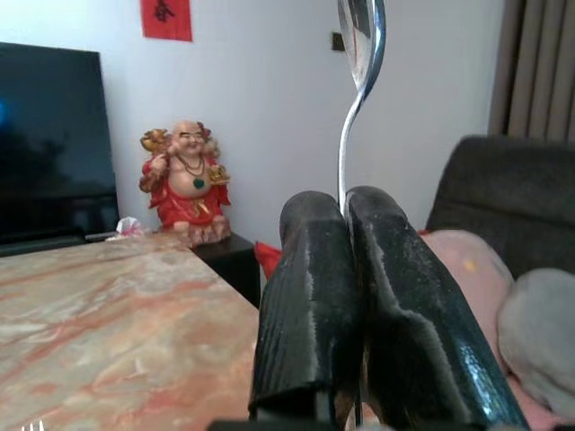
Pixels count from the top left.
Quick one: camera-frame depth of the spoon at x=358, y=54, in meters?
~0.113 meters.
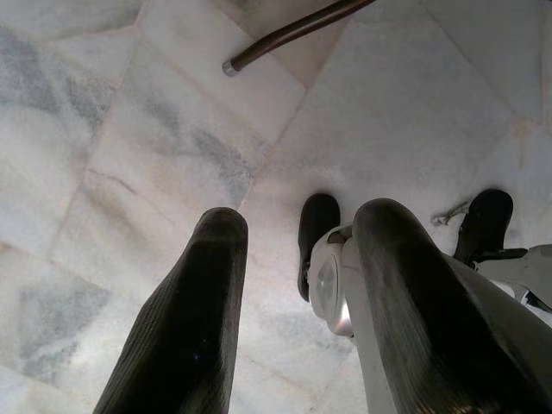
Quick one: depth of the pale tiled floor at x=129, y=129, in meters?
~0.621 meters.
